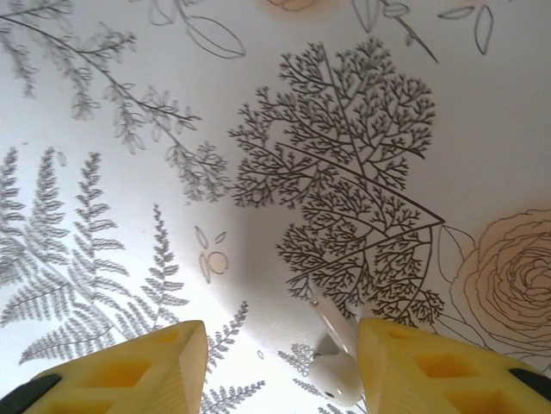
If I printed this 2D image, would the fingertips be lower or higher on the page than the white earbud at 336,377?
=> higher
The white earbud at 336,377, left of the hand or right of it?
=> right
